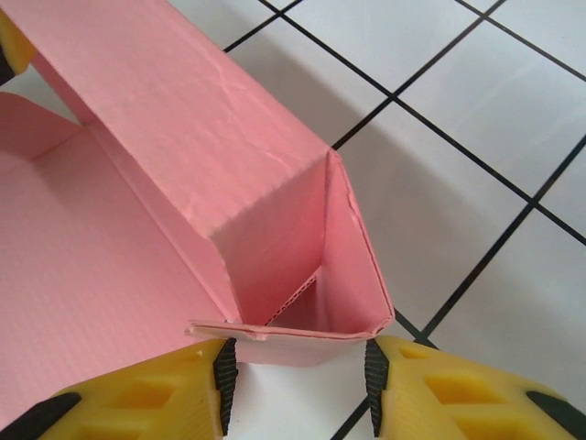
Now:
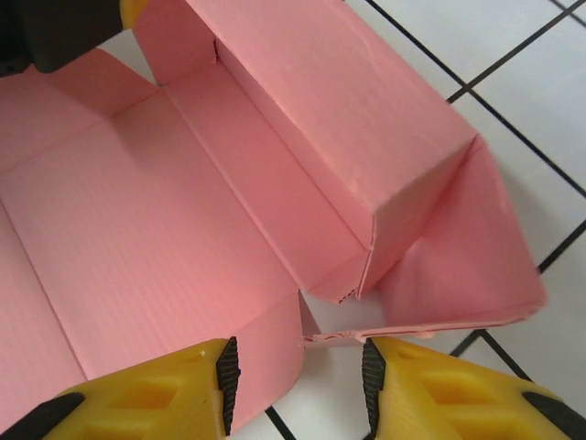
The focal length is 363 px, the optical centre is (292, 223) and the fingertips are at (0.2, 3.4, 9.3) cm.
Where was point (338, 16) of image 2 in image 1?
[192, 46]
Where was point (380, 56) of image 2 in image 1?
[233, 81]
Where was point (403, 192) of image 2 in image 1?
[243, 214]
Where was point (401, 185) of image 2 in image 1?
[240, 208]
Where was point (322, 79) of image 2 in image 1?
[168, 104]
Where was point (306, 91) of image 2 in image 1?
[149, 118]
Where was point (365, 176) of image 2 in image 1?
[202, 202]
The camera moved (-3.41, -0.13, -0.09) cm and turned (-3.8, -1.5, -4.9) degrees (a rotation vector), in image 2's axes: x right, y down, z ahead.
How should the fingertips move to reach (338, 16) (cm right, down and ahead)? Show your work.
Same point in image 1: (192, 46)
Lens distortion: small
Corrected for the turn = (192, 46) rotated by (3.8, 1.5, 4.9) degrees = (216, 9)
Disparity in x = 216 - 338 = -122 px
Pixels from centre = 216 - 292 = -76 px
Depth = (focal length × move right - pixels from centre × move ahead) / disparity = (363 × (-3.41) - (-76) × (-0.09)) / (-122) = (-1237.83 - 6.84) / (-122) = -1244.67 / (-122) = 10.2 cm
Right of the camera = (x - centre x) × depth / focal length = (338 - 292) × 10.2 / 363 = 1.3 cm
Down from the camera = (y - centre y) × depth / focal length = (16 - 223) × 10.2 / 363 = -5.8 cm
From the fingertips = (right, down, depth) - fingertips = (1.3, -5.8, 10.2) - (0.2, 3.4, 9.3) = (1.1, -9.2, 0.9) cm
Would the fingertips close on that exact spot? no
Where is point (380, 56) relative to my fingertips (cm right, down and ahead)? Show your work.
Same point in image 1: (233, 81)
Lens distortion: small
Corrected for the turn = (233, 81) rotated by (3.8, 1.5, 4.9) degrees = (255, 49)
Disparity in x = 255 - 380 = -125 px
Pixels from centre = 255 - 292 = -37 px
Depth = (focal length × move right - pixels from centre × move ahead) / disparity = (363 × (-3.41) - (-37) × (-0.09)) / (-125) = (-1237.83 - 3.33) / (-125) = -1241.16 / (-125) = 9.9 cm
Right of the camera = (x - centre x) × depth / focal length = (380 - 292) × 9.9 / 363 = 2.4 cm
Down from the camera = (y - centre y) × depth / focal length = (56 - 223) × 9.9 / 363 = -4.6 cm
From the fingertips = (right, down, depth) - fingertips = (2.4, -4.6, 9.9) - (0.2, 3.4, 9.3) = (2.2, -8.0, 0.6) cm
Would the fingertips close on that exact spot? no
